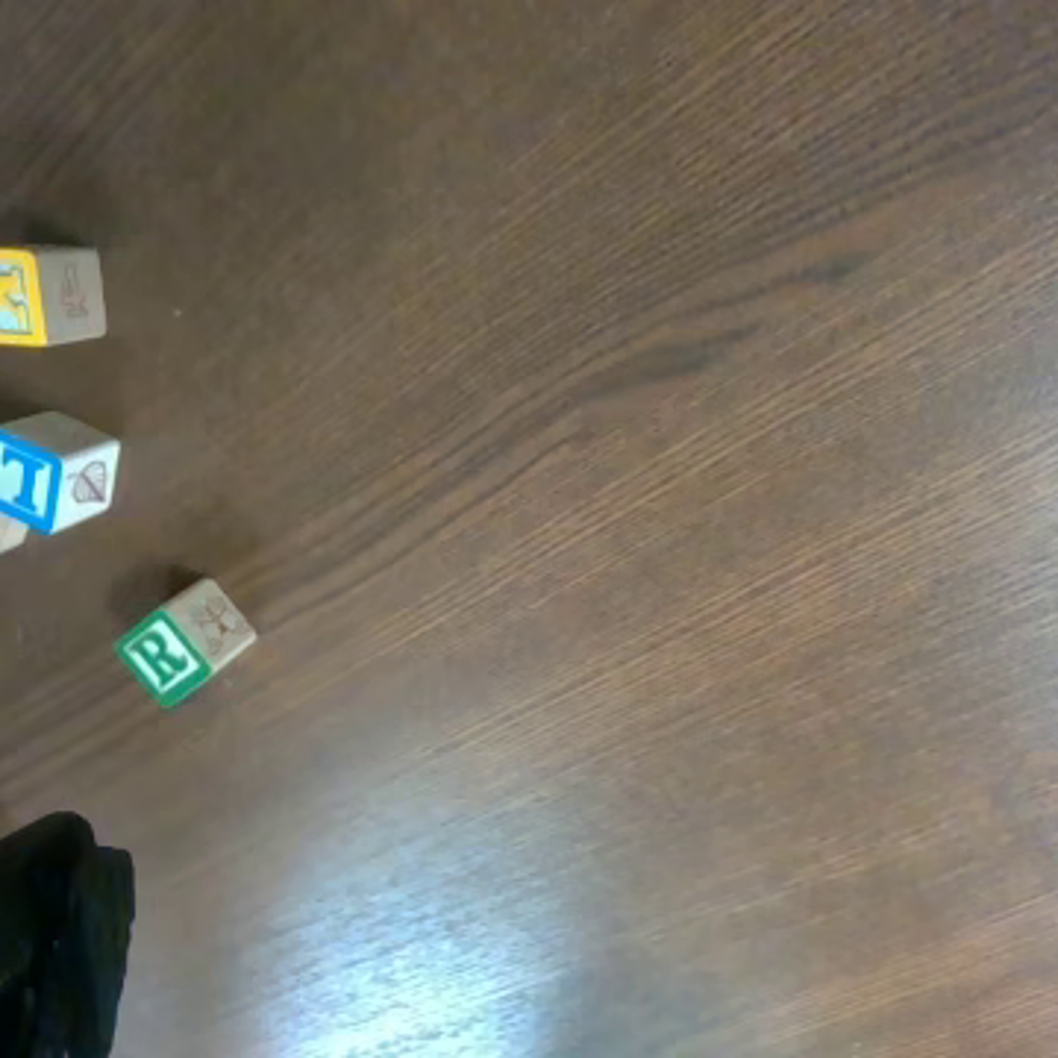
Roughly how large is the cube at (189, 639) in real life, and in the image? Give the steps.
Physical size ~ 4.2 cm
Edges: (138, 680), (233, 606)
Apparent size = sqrt((233 - 138)**2 + (680 - 606)**2) = 120 px
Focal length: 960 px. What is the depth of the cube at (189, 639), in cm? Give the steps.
Distance from the camera = focal length * physical size / apparent size = 960 * 4.2 / 120 = 33.6 cm
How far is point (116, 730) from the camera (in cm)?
39.7
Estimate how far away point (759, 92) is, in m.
0.268
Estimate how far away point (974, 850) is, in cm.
32.6
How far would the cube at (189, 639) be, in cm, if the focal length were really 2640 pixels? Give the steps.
Distance from the camera = focal length * physical size / apparent size = 2640 * 4.2 / 120 = 92.4 cm
